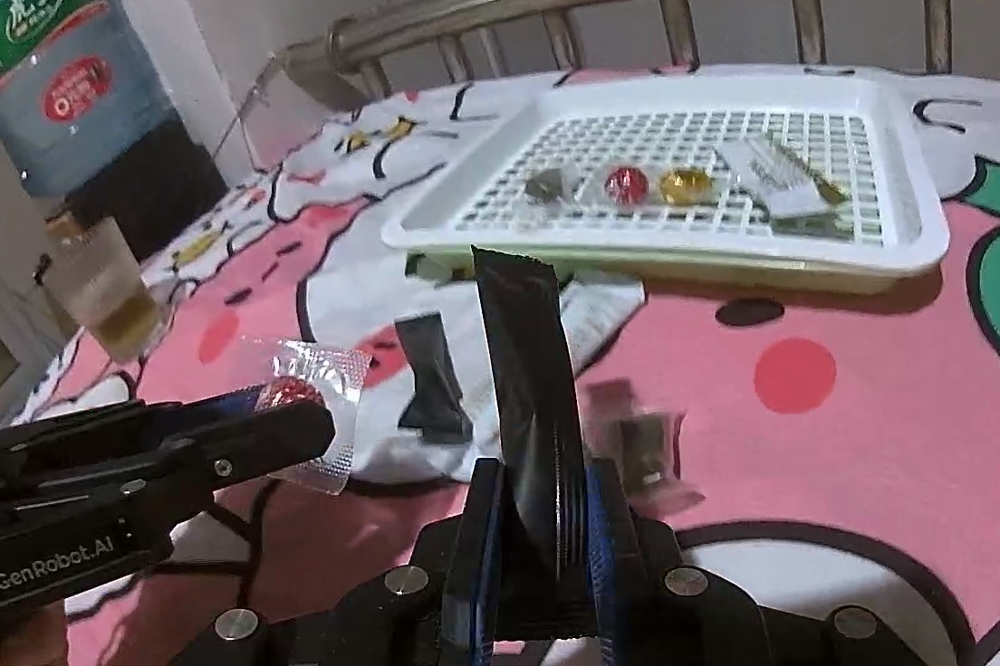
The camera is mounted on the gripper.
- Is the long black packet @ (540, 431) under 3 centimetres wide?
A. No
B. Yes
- B. Yes
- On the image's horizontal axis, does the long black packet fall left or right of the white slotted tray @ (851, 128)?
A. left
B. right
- A. left
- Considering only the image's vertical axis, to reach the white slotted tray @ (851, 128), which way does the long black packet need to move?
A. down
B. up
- B. up
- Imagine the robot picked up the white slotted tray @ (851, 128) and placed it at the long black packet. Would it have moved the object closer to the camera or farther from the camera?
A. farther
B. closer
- B. closer
